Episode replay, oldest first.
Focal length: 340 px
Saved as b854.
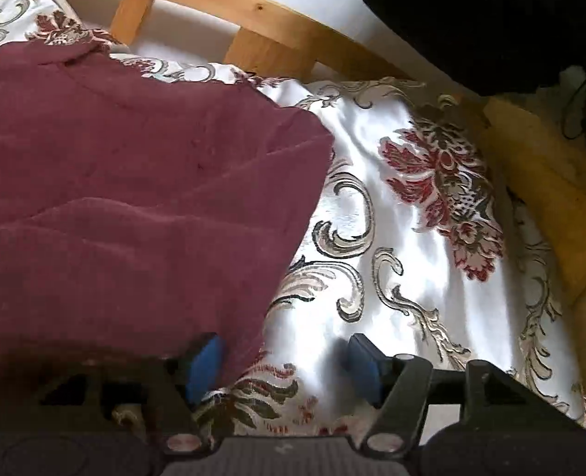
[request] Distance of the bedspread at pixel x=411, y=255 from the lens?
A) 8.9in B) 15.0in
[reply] A
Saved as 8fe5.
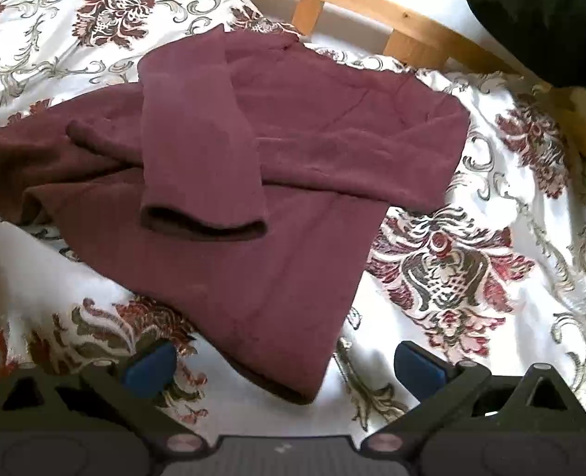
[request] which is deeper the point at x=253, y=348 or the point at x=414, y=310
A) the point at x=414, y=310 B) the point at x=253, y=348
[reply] A
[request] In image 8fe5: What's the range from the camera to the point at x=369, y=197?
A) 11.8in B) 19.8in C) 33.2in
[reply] A
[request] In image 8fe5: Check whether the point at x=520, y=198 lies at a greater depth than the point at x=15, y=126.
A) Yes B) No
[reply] A
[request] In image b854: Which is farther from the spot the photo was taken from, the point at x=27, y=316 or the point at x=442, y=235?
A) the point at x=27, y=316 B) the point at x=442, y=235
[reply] B
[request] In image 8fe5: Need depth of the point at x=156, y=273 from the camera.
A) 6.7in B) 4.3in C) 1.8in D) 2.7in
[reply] A
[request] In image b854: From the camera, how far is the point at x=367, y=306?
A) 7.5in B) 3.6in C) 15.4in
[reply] A
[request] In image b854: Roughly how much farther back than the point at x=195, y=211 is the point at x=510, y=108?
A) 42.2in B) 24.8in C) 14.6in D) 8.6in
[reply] D
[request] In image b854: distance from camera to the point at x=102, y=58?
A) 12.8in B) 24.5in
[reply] A
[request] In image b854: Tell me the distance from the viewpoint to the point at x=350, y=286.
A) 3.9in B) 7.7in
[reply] B
